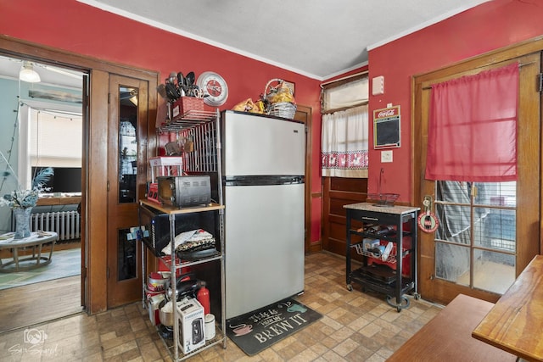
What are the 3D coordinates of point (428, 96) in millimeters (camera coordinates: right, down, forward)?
(1551, -841, 2545)

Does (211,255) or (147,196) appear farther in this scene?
(147,196)

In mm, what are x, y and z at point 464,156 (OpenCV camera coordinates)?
(1717, -219, 2285)

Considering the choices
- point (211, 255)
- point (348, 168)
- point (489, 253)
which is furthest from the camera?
point (348, 168)

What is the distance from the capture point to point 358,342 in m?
1.93

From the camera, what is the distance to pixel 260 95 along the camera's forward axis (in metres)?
3.13

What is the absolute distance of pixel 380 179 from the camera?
296 centimetres

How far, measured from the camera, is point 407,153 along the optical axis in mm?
2715

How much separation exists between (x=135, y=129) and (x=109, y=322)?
5.78 feet

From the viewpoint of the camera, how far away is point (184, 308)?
1780 mm

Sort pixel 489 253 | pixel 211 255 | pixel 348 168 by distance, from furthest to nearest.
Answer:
1. pixel 348 168
2. pixel 489 253
3. pixel 211 255

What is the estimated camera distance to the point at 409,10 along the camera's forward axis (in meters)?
2.36

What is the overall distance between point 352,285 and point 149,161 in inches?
97.7

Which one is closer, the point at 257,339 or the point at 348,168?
the point at 257,339

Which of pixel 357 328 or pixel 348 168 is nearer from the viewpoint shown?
pixel 357 328

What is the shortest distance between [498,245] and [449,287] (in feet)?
1.88

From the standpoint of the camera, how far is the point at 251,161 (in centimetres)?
214

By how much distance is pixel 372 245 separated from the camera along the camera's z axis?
2.67 m

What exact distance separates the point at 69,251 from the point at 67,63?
3531 mm

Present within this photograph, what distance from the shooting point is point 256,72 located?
3.35 metres

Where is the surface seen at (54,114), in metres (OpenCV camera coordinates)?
(-3.86, -1.18, 4.57)

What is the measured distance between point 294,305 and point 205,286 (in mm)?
873

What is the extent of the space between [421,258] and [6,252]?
5521 mm
